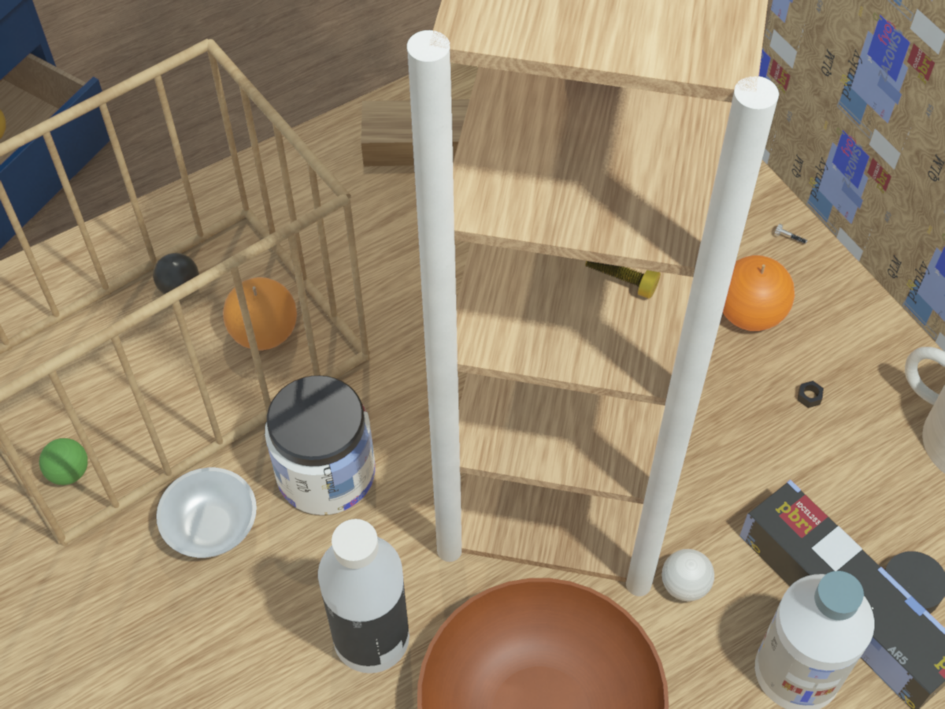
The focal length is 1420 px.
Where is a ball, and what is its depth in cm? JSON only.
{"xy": [173, 272], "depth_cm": 122.6}
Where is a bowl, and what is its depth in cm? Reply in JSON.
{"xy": [206, 512], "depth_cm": 114.1}
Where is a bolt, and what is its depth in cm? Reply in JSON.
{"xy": [630, 276], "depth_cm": 90.7}
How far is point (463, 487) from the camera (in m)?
1.15
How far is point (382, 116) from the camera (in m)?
1.32
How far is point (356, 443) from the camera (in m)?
1.08
